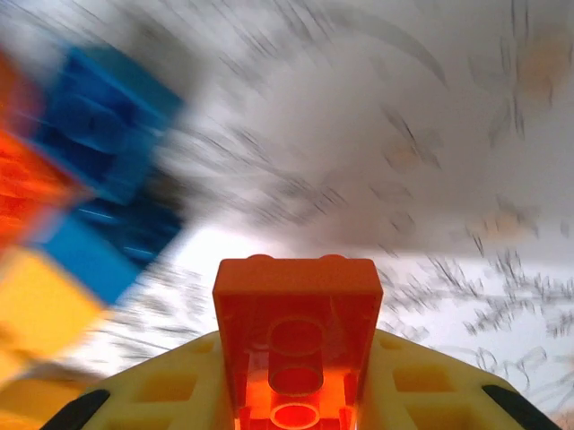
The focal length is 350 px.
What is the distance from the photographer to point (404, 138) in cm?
10.4

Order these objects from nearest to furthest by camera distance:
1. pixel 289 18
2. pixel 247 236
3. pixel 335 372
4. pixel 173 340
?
pixel 335 372, pixel 289 18, pixel 247 236, pixel 173 340

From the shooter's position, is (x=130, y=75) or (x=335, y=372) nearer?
(x=335, y=372)

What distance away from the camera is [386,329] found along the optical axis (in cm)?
13.2

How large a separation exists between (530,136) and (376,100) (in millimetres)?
45

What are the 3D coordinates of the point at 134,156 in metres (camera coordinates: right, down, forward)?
(-0.046, -0.017, 0.103)

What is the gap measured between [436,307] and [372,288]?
0.075 meters

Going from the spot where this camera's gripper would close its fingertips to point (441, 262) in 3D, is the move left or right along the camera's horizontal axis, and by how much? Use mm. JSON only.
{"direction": "right", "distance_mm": 50}

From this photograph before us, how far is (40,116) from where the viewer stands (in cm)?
9.7

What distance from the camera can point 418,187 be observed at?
4.29 inches

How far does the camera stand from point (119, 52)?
0.104m

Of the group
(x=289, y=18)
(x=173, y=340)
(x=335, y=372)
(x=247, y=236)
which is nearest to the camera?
(x=335, y=372)

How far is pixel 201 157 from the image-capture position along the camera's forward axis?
4.57 inches

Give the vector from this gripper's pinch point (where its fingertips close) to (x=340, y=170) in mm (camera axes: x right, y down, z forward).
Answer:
(15, -49, 17)

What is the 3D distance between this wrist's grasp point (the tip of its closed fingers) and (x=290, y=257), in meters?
0.039

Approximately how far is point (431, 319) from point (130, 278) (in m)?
0.104

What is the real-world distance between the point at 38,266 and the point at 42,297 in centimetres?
1.2

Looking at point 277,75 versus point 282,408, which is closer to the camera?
point 282,408

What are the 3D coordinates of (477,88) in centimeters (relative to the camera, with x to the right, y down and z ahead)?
(5.2, -3.5, 9.5)

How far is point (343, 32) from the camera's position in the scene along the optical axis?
3.75 inches

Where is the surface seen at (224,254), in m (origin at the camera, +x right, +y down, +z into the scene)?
(-0.024, 0.015, 0.130)

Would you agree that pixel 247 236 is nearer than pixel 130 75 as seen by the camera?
No

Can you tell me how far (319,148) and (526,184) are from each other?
6.3 cm

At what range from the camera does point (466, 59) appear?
0.093 meters

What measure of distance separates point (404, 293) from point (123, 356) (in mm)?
130

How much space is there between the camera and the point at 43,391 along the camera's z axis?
16.7 centimetres

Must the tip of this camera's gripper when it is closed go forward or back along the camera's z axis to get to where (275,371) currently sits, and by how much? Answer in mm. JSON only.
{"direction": "back", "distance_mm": 23}
